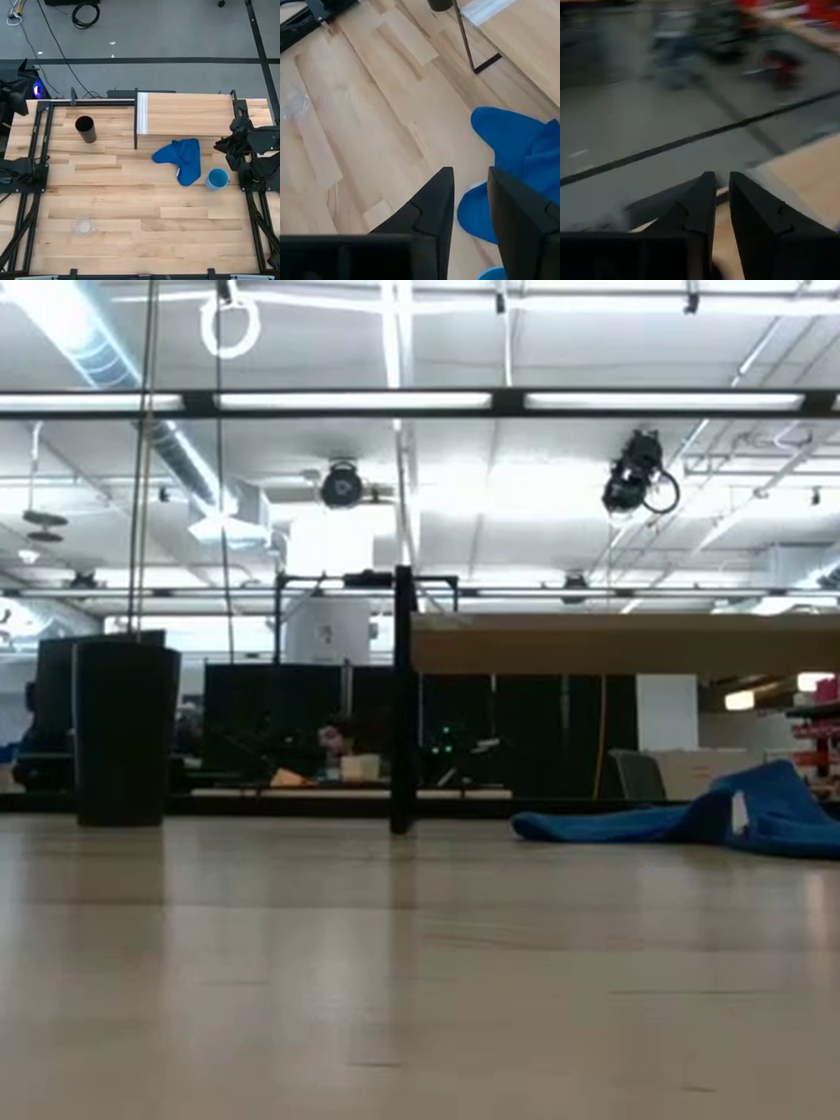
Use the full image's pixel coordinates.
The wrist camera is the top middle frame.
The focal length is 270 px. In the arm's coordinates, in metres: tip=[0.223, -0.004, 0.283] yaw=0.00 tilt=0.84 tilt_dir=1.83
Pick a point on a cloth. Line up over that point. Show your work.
Cloth: at (543, 166)
Spot straight below the gripper: (517, 236)
Error right in the image ≈ 0.045 m
Error up in the image ≈ 0.087 m
Image right, in the arm's axes = (cos(yaw), sin(yaw)) = (cos(0.00), sin(0.00)) = (1.000, 0.000)
Image up, in the arm's axes = (-sin(yaw), cos(yaw)) = (0.000, 1.000)
Move = error right × image right + error up × image up = 0.045 × (1.000, 0.000) + 0.087 × (0.000, 1.000) = (0.045, 0.087) m
New position = tip + move = (0.223, -0.004) + (0.045, 0.087) = (0.268, 0.083) m
Distance to move = √(0.045² + 0.087²) = 0.098 m
Lined up to begin with (within 0.02 m)? 0.098 ≥ 0.02, so no
